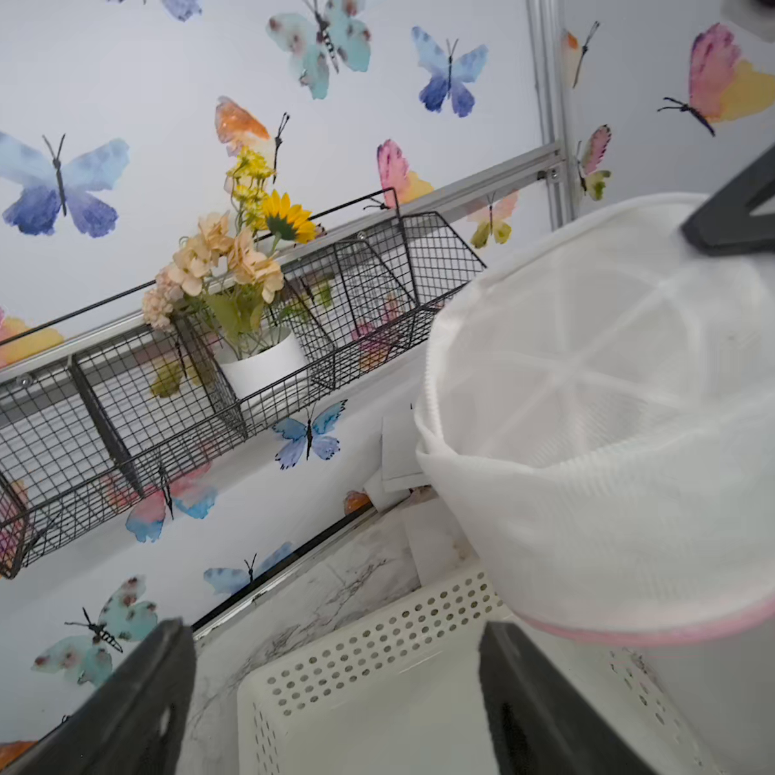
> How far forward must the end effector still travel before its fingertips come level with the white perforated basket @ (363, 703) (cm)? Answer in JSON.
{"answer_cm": 19.9}
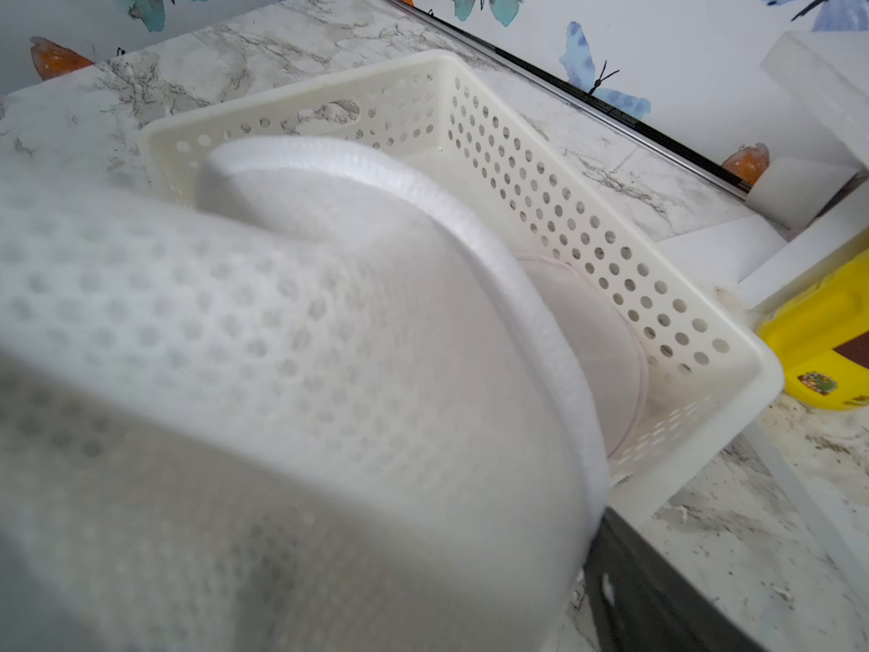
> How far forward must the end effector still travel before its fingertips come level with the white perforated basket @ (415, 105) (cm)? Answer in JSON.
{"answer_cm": 32.0}
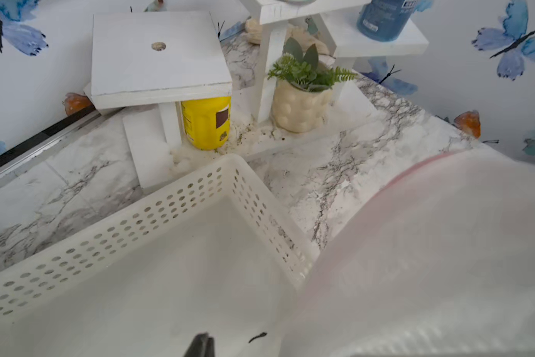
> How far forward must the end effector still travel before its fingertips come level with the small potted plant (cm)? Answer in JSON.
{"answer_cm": 36.7}
